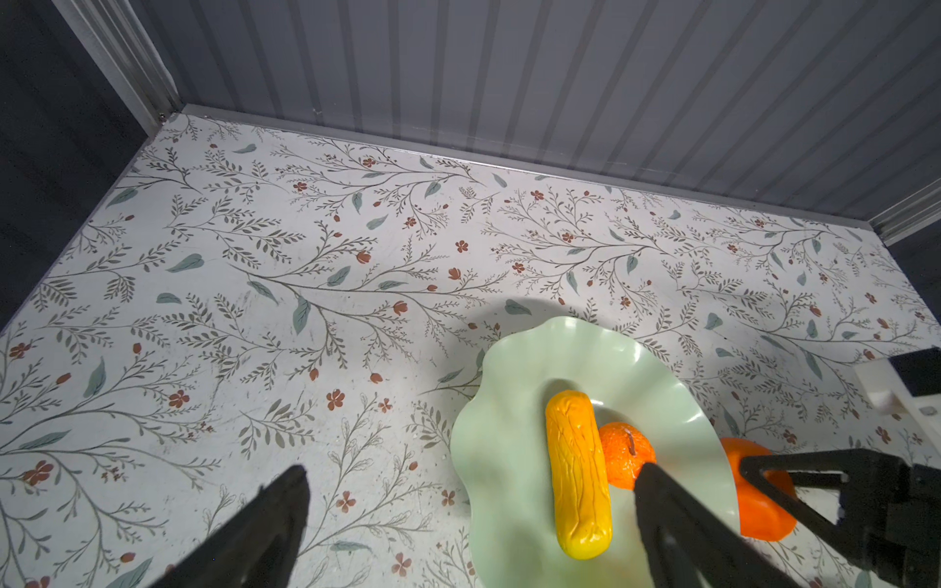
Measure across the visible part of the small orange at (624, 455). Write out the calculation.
True span ≈ 4.3 cm
Opposite edges: (605, 459), (653, 450)
Span in the image = sqrt((653 - 605)^2 + (459 - 450)^2) = 49 px
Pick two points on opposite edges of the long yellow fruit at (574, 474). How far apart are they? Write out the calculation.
True span ≈ 4.5 cm
Opposite edges: (552, 477), (606, 472)
Span in the image = sqrt((606 - 552)^2 + (477 - 472)^2) = 54 px
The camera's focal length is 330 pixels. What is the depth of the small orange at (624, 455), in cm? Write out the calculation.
Distance from the camera = focal length * true span / span in the image = 330 * 4.3 / 49 = 29.0 cm
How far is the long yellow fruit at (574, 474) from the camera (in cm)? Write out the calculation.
Distance from the camera = focal length * true span / span in the image = 330 * 4.5 / 54 = 27.5 cm
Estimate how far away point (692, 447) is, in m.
0.285
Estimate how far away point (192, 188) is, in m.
0.383
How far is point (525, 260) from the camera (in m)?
0.414
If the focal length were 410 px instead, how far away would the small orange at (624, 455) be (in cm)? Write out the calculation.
Distance from the camera = focal length * true span / span in the image = 410 * 4.3 / 49 = 36.0 cm
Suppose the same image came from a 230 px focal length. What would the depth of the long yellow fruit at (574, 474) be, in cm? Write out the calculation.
Distance from the camera = focal length * true span / span in the image = 230 * 4.5 / 54 = 19.2 cm
